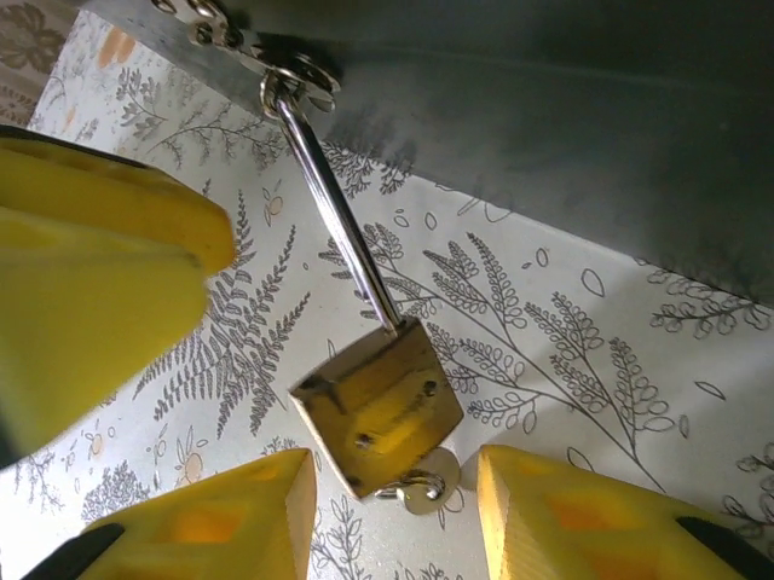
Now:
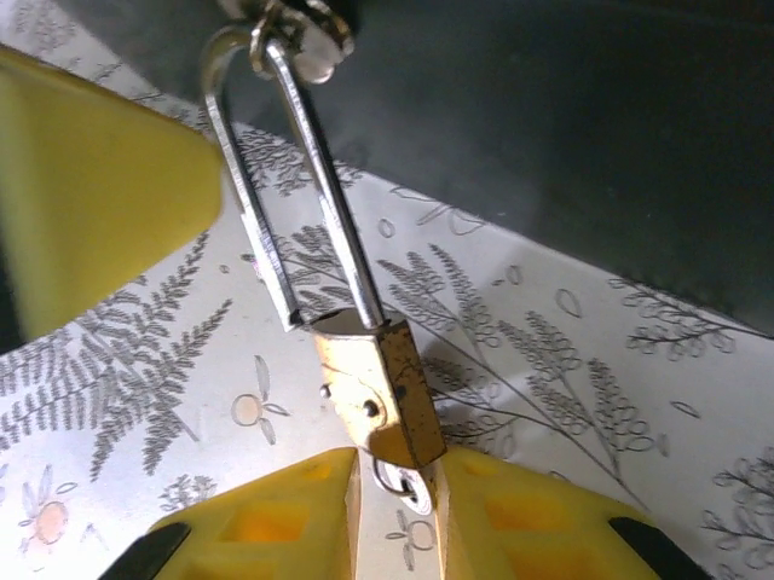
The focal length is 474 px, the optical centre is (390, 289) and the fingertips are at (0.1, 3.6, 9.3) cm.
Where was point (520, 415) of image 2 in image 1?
[542, 392]
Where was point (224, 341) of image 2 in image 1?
[304, 327]
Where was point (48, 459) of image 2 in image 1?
[191, 421]
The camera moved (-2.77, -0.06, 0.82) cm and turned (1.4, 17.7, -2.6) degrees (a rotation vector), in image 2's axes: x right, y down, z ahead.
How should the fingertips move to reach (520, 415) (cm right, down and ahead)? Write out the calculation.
In image 1: (542, 392)
Lens distortion: small
With the camera's turn undone = (542, 392) rotated by (-1.4, -17.7, 2.6) degrees = (386, 402)
Parallax in x = 386 - 520 = -134 px
Pixels from centre = 386 - 390 = -4 px
Depth = (focal length * move right - pixels from centre * move ahead) / parallax = (474 * (-2.77) - (-4) * 0.82) / (-134) = (-1312.98 - (-3.28)) / (-134) = -1309.7 / (-134) = 9.8 cm
Right of the camera = (x - centre x) * depth / focal length = (520 - 390) * 9.8 / 474 = 2.7 cm
Down from the camera = (y - centre y) * depth / focal length = (415 - 289) * 9.8 / 474 = 2.6 cm
From the fingertips = (right, down, depth) - fingertips = (2.7, 2.6, 9.8) - (0.1, 3.6, 9.3) = (2.6, -1.0, 0.5) cm
Would closing now pinch that exact spot? maybe
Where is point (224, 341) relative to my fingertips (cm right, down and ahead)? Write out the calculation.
In image 1: (304, 327)
Lens distortion: small
With the camera's turn undone = (304, 327) rotated by (-1.4, -17.7, 2.6) degrees = (136, 336)
Parallax in x = 136 - 224 = -88 px
Pixels from centre = 136 - 390 = -254 px
Depth = (focal length * move right - pixels from centre * move ahead) / parallax = (474 * (-2.77) - (-254) * 0.82) / (-88) = (-1312.98 - (-208.28)) / (-88) = -1104.7 / (-88) = 12.6 cm
Right of the camera = (x - centre x) * depth / focal length = (224 - 390) * 12.6 / 474 = -4.4 cm
Down from the camera = (y - centre y) * depth / focal length = (341 - 289) * 12.6 / 474 = 1.4 cm
From the fingertips = (right, down, depth) - fingertips = (-4.4, 1.4, 12.6) - (0.1, 3.6, 9.3) = (-4.5, -2.2, 3.3) cm
Would closing now pinch that exact spot? no
